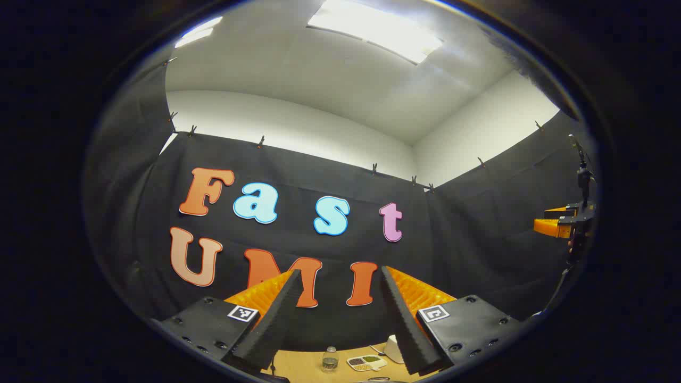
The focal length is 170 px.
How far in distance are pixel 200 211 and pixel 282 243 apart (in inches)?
17.33

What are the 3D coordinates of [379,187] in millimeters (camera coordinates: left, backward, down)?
(-206, -867, -39)

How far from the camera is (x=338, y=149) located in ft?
5.921

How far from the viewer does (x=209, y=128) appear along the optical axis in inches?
48.98

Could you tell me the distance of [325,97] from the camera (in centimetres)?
180.6

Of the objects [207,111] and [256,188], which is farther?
[207,111]

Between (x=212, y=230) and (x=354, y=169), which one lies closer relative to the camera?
(x=212, y=230)

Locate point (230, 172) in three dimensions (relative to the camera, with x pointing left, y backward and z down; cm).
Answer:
(54.3, -70.9, -12.3)

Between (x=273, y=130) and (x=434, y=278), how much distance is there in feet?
6.271

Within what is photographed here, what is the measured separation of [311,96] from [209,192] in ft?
6.032

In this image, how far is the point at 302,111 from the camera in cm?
180.5

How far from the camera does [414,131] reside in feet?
7.183

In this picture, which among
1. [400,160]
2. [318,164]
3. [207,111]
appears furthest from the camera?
[400,160]

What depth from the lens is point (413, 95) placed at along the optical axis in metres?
1.570

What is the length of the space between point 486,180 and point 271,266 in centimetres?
142.1

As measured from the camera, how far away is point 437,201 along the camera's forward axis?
815 millimetres

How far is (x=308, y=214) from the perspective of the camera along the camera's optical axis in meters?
0.746
